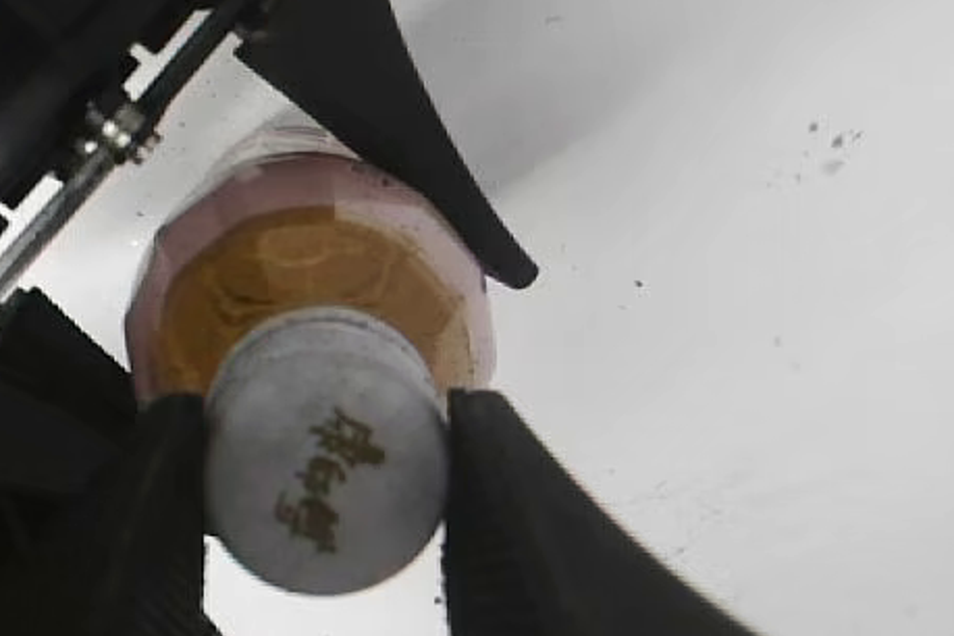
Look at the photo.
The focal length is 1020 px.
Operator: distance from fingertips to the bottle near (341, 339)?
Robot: 18 mm
